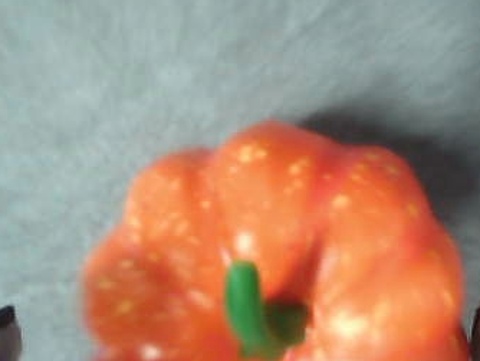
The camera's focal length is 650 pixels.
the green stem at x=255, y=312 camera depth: 108 millimeters
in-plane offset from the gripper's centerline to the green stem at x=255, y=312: 1 millimeter to the right; 16 millimeters up
